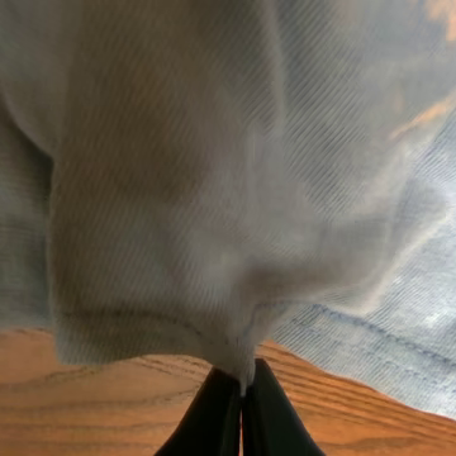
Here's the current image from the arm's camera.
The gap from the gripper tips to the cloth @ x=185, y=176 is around 5 centimetres.
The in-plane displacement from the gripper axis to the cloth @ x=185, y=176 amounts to 1 centimetre left and 4 centimetres up.
